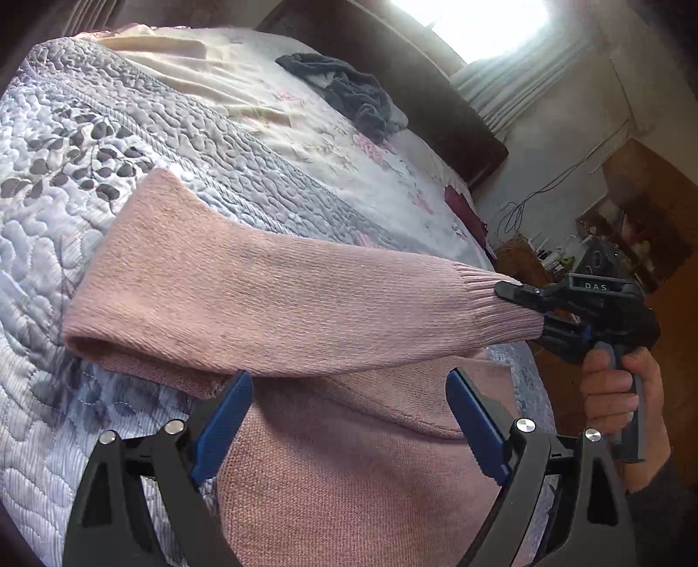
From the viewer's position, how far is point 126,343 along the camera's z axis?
95 mm

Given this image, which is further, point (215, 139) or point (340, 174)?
point (340, 174)

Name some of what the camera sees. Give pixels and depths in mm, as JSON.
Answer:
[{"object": "headboard", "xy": [419, 87], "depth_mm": 1198}, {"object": "dark crumpled garment", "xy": [349, 91], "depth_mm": 799}, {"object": "pink sweater", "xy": [357, 471], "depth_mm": 169}]

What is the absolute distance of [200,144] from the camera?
0.833 ft

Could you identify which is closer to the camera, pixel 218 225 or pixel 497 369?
pixel 218 225

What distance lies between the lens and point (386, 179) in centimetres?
68.8

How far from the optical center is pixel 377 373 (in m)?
0.244

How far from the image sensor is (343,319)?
17.7 centimetres

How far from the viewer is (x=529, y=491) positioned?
4.1 centimetres

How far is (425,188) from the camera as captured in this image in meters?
0.926

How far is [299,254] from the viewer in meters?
0.191

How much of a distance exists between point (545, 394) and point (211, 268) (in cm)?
91.9

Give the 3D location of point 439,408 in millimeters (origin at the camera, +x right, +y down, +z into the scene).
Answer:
(105, 131, 278)

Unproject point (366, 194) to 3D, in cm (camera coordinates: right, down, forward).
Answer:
(3.8, -21.7, 54.0)

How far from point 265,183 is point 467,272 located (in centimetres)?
26.6

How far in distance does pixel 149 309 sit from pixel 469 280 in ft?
0.762

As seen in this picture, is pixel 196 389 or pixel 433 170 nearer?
pixel 196 389

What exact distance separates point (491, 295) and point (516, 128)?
1992 millimetres
